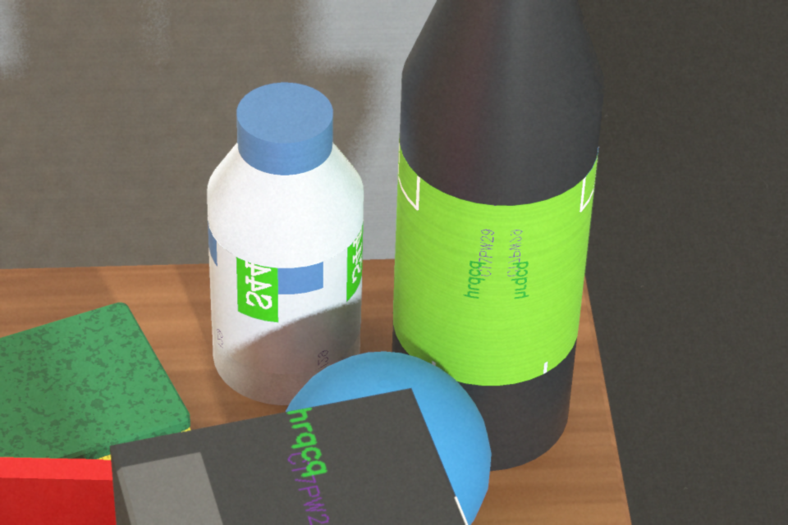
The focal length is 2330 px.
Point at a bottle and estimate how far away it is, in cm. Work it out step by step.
Location: (284, 246)
Edge pixels: (208, 244), (362, 244)
Span in the image = 362 - 208 = 154 px
True span ≈ 4.9 cm
Depth = focal length · true span / span in the image = 2330 · 4.9 / 154 = 74.1 cm
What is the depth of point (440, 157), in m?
0.68
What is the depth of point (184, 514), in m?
0.36
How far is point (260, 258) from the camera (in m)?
0.73
